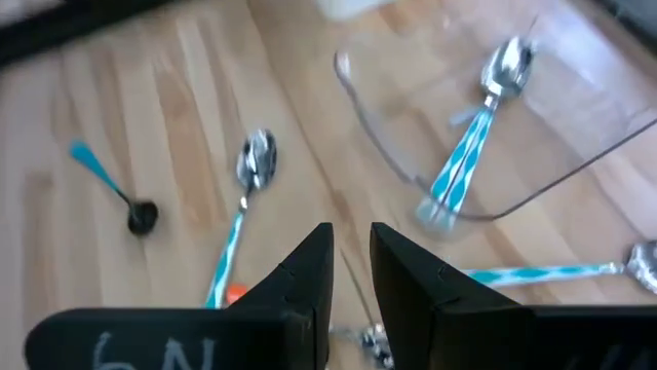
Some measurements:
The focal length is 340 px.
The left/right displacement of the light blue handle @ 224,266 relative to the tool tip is 10.3 cm left.
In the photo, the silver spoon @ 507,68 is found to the right of the gripper.
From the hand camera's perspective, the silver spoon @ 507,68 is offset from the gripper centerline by 4.6 cm up.
